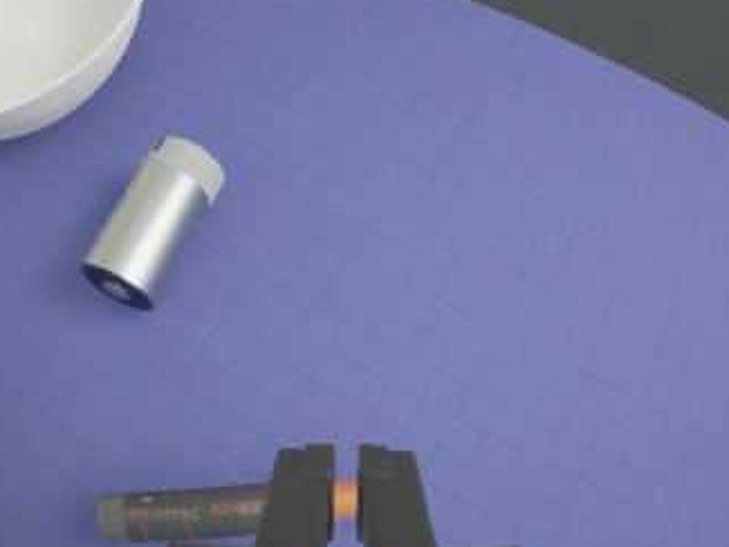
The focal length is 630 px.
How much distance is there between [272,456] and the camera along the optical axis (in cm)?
21.1

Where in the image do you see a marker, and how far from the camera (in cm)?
[196,512], 18.4 cm

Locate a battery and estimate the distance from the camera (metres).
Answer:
(153, 223), 0.216 metres

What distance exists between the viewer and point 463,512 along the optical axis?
0.20m

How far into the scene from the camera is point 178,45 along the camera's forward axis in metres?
0.30

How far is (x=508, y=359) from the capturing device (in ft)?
0.76

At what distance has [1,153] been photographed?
26.5 cm

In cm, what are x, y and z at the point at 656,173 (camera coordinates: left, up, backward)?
(-14.1, 4.8, -27.8)

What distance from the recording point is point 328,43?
0.30 metres

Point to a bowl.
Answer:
[14, 36]

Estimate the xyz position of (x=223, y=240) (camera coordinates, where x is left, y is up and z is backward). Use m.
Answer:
(0.057, 0.013, -0.249)

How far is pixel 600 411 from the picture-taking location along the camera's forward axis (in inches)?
8.78

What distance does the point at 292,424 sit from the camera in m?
0.22
